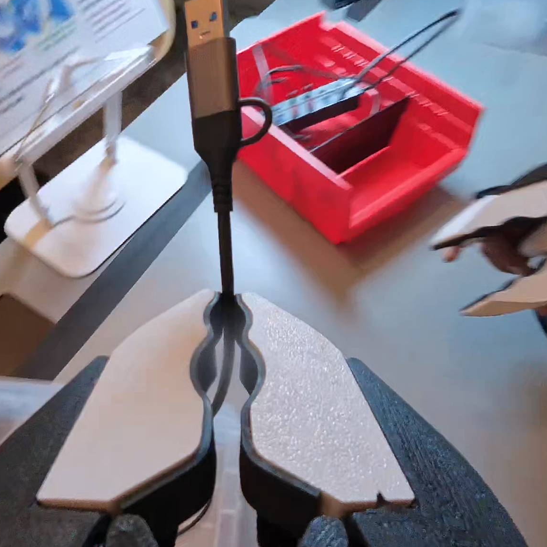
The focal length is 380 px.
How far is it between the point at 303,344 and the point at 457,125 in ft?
1.705

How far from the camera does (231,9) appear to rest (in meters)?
2.295

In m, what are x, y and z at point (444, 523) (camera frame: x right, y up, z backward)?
(0.027, -0.040, -0.060)

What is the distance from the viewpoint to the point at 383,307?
0.468m

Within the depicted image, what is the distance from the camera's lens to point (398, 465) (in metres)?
0.069

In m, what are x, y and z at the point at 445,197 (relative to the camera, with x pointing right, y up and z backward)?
(0.228, 0.095, -0.572)

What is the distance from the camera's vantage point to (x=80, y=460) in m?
0.062

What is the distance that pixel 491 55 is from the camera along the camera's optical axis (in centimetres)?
79.1

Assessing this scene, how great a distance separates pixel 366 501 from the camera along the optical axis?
62 mm

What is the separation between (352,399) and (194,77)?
0.313ft

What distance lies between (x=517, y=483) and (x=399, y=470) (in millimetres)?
399

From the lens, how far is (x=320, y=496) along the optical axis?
0.201 ft

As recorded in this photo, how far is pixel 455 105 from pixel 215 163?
1.643 feet

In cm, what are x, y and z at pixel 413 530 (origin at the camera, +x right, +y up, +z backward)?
(2.2, -4.1, -5.8)

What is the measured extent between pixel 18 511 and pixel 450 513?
0.070 m

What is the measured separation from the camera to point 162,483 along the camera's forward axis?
2.36 inches

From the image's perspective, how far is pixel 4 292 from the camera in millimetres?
448
